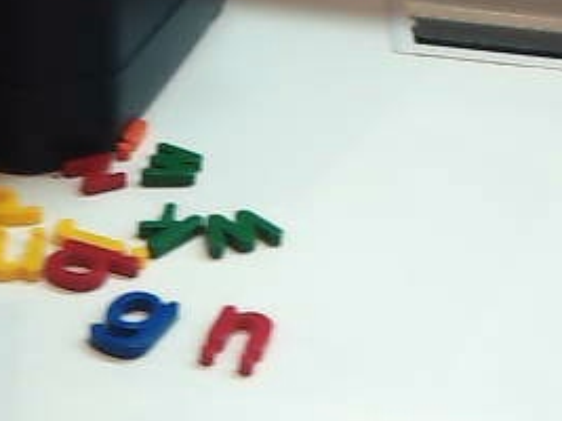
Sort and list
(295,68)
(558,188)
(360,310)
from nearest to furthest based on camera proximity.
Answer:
(360,310) < (558,188) < (295,68)

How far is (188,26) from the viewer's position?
53.2 cm

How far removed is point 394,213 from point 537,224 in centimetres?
6.6

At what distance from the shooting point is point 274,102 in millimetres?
514

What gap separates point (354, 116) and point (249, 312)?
18.9 cm

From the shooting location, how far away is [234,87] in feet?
1.724

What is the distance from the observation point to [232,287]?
1.206 ft

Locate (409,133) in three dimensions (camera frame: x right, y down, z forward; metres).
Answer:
(0.067, -0.040, 0.497)

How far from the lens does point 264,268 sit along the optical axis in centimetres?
38.1

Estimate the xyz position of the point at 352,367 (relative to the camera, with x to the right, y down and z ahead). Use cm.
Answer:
(2.5, 5.5, 33.3)

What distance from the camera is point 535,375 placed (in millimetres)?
337

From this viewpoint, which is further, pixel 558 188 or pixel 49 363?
pixel 558 188

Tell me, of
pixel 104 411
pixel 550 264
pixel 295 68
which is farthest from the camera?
pixel 295 68

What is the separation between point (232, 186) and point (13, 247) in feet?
0.337

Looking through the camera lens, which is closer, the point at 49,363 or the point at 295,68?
the point at 49,363

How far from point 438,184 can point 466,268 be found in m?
0.070

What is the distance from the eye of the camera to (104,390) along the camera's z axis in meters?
0.313

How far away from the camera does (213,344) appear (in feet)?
1.089

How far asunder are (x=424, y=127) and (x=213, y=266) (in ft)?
0.577

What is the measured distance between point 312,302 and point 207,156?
11.9 cm

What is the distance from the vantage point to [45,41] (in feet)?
1.302

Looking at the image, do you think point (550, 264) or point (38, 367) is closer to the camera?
point (38, 367)

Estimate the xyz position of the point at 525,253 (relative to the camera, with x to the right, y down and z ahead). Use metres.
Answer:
(0.105, 0.019, 0.407)
